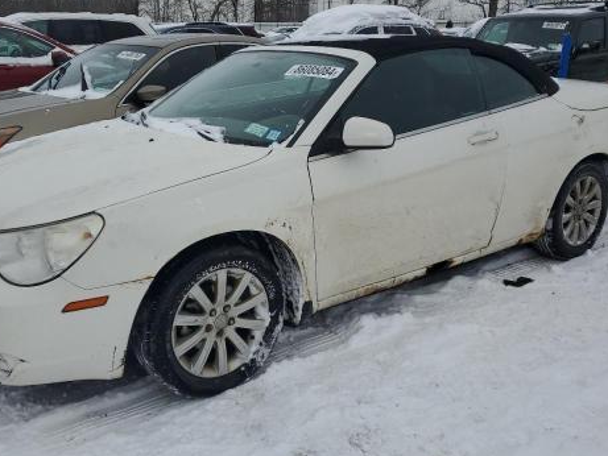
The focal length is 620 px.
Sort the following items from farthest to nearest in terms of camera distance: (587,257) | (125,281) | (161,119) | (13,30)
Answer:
(13,30) > (587,257) > (161,119) > (125,281)

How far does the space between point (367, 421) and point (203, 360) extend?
2.57ft

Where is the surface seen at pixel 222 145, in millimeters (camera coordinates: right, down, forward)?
(-413, -416, 3124)

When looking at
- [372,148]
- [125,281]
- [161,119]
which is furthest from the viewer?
[161,119]

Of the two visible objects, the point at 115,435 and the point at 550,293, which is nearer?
the point at 115,435

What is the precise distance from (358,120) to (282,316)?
1051mm

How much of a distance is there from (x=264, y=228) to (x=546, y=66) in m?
8.56

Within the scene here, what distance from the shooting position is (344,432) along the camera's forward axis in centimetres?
265

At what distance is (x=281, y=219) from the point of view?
296 cm

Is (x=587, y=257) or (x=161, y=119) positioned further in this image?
(x=587, y=257)

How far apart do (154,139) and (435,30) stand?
607 inches

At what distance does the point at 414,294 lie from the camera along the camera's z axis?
396 centimetres

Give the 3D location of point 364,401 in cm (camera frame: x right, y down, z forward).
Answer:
(27, 78, 285)

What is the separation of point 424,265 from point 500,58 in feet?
4.99

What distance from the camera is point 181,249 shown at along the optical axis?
8.77 ft

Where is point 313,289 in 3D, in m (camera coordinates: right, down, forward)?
(0.05, 0.31, 3.18)

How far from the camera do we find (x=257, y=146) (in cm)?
312

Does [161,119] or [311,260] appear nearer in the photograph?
[311,260]

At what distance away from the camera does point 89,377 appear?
264cm

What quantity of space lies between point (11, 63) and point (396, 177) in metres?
6.58

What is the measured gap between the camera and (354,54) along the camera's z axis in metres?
3.53

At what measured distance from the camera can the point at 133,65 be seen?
5.61m

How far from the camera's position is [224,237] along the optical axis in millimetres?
2894
